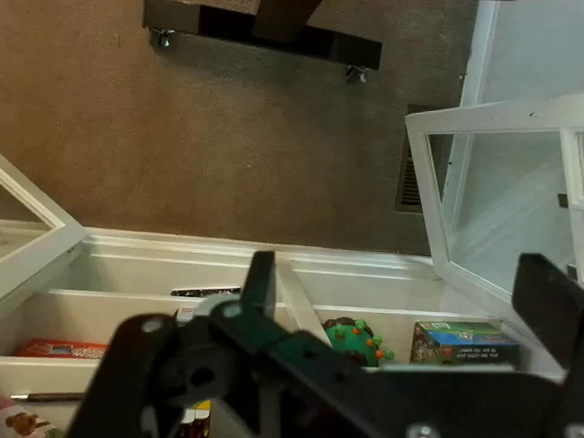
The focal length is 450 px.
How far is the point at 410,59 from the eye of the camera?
1324 millimetres

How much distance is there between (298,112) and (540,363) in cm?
88.5

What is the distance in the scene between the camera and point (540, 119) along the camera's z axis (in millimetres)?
732

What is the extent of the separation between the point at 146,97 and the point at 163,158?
16.9 centimetres

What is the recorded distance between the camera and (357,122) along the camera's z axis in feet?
4.398

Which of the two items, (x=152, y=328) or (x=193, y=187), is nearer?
(x=152, y=328)

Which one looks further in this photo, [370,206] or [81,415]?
[370,206]

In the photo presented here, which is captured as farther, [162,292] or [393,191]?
[393,191]

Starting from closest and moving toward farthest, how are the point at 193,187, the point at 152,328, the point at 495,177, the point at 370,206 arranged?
the point at 152,328 → the point at 495,177 → the point at 193,187 → the point at 370,206

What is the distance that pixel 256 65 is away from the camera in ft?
4.144

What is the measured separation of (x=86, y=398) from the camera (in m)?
0.086

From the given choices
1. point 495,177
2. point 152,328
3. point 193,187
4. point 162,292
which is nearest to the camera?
point 152,328

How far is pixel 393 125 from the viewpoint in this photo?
1.359m

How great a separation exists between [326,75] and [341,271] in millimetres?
573

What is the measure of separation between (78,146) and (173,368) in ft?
4.232

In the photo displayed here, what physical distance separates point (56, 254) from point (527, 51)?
1211mm

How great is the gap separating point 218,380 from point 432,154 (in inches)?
50.04

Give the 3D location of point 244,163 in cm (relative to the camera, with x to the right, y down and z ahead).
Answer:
(-13.9, -16.3, 131.7)

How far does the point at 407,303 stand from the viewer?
132.3cm

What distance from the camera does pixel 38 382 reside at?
0.687 m

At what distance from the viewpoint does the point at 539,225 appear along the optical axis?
0.937 m

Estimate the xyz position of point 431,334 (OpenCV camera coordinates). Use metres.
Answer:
(0.306, 0.253, 0.965)

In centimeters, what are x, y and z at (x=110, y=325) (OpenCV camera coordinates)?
(-37.3, 21.9, 93.3)
